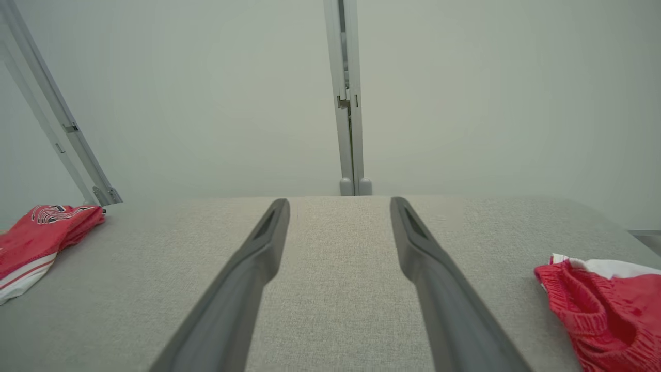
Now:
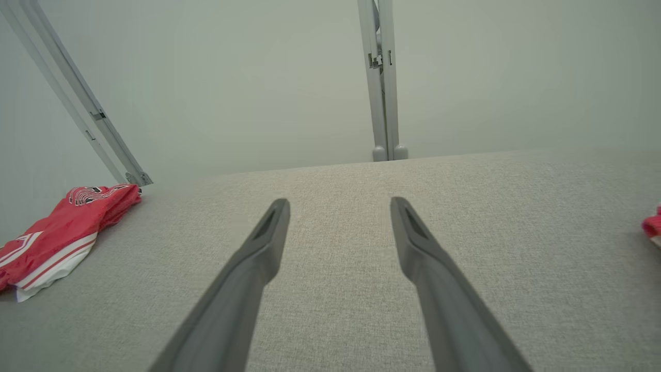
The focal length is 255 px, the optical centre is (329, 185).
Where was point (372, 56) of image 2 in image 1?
[340, 97]
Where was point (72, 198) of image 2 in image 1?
[35, 216]
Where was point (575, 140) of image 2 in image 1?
[517, 183]
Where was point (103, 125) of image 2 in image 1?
[74, 138]
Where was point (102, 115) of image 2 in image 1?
[75, 128]
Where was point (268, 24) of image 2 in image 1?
[247, 61]
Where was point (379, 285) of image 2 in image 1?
[311, 316]
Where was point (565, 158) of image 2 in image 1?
[491, 205]
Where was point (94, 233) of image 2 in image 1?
[53, 253]
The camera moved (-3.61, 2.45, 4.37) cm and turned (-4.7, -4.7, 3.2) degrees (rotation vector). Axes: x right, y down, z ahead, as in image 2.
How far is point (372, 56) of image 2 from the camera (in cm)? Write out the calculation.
Match in image 1: (340, 97)
Lens distortion: small
With the camera's turn undone = (340, 97) rotated by (4.7, 4.7, -3.2) degrees = (356, 71)
Parallax in x = 356 - 372 = -16 px
Pixels from centre = 356 - 329 = 27 px
Depth = (focal length * move right - pixels from centre * move ahead) / parallax = (255 * (-3.61) - 27 * 4.37) / (-16) = (-920.55 - 117.99) / (-16) = -1038.54 / (-16) = 64.9 cm
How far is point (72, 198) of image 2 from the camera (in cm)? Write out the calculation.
Match in image 1: (35, 216)
Lens distortion: too large to triangulate
Depth ~ 45.4 cm
